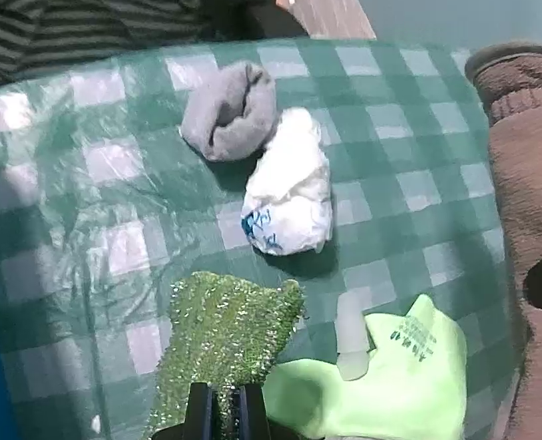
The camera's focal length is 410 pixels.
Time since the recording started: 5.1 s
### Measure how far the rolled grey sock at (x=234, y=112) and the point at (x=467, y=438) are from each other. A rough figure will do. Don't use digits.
twenty-eight centimetres

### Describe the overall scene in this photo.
Several small items are spread out on a table with a green and white checkered covering. Dark gripper fingers reach in from the bottom edge over a sparkly green piece of material, and parts of fabric or clothing show along the top left and right side.

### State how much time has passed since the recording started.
5.1 seconds have passed since the recording started.

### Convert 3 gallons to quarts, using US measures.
3 US gallons equal 12 quarts.

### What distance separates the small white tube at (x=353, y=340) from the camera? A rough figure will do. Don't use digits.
twenty-four centimetres

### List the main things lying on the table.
Grey rolled cloth, crumpled white bundle, sparkly green material, whitish tube, light green flat item

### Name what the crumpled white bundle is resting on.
The checkered tablecloth

